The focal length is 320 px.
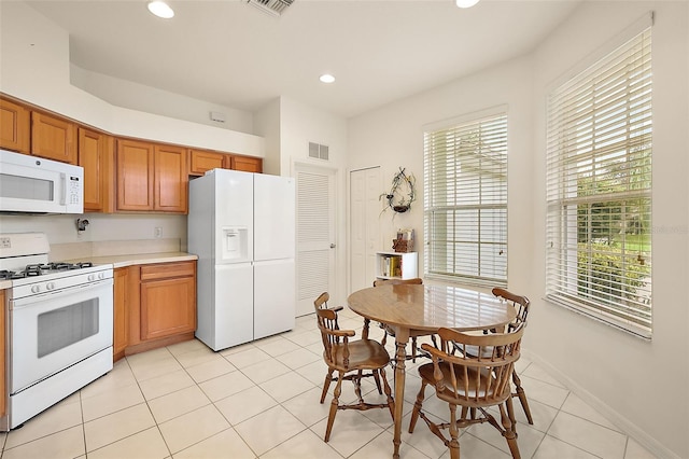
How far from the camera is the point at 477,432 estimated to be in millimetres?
1980

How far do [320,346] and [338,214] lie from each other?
1.99 metres

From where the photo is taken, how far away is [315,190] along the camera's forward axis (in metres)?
4.50

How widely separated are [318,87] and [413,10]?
1612mm

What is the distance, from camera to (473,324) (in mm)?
1768

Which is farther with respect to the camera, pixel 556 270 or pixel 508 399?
pixel 556 270

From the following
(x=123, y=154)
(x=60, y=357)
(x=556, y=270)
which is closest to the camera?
(x=60, y=357)

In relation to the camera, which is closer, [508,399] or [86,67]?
[508,399]

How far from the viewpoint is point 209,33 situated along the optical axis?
2.69 meters

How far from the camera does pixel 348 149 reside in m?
4.81

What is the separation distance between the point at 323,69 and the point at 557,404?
11.7 ft

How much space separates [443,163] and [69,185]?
3.63 metres

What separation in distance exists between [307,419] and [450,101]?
3430mm

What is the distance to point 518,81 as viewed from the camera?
308 cm

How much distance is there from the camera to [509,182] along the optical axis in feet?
10.3

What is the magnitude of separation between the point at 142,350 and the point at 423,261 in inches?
126

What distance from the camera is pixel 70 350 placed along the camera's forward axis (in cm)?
238

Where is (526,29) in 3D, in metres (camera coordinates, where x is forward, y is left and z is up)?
(2.64, -1.52, 1.67)

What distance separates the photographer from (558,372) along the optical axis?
2.62 meters

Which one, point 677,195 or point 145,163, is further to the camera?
point 145,163

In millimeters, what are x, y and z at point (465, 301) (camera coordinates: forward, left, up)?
(2322, -887, -525)

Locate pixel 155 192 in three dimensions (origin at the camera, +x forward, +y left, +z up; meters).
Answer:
(3.46, 2.07, 0.41)

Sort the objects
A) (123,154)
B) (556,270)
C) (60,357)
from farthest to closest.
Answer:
(123,154)
(556,270)
(60,357)
